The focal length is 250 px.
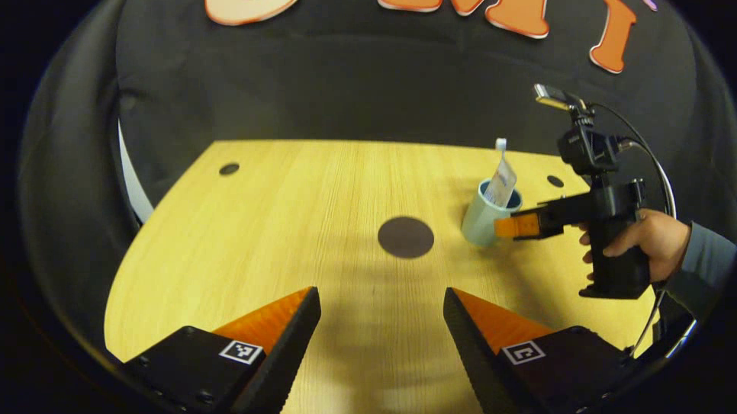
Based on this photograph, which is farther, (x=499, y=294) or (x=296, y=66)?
(x=296, y=66)

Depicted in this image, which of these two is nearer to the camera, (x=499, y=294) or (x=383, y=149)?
(x=499, y=294)

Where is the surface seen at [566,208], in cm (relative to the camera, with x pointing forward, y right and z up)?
(19.0, 20.1, -0.8)

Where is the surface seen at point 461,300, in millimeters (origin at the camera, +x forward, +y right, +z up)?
(127, 53, -63)

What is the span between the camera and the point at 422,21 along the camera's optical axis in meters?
0.344

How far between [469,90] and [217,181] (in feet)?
2.093

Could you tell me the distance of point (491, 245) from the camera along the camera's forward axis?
37.1cm

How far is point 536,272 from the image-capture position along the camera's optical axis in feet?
1.064

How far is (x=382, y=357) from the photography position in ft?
0.805

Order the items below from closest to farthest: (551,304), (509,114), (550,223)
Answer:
(550,223), (551,304), (509,114)

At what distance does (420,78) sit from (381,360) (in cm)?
58.9

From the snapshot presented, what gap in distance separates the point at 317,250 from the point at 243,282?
0.129 m

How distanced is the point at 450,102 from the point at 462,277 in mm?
446

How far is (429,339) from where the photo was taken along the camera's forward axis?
262mm

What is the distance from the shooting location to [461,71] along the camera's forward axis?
0.436 meters

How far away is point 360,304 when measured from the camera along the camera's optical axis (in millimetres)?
303

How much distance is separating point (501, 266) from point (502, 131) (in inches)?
17.14

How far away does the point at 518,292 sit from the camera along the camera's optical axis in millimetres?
302

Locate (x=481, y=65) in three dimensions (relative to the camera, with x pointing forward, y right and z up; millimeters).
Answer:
(416, 252, 354)

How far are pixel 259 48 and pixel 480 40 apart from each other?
19.19 inches

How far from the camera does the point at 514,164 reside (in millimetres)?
571

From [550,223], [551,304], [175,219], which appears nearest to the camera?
[550,223]

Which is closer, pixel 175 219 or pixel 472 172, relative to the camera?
pixel 175 219
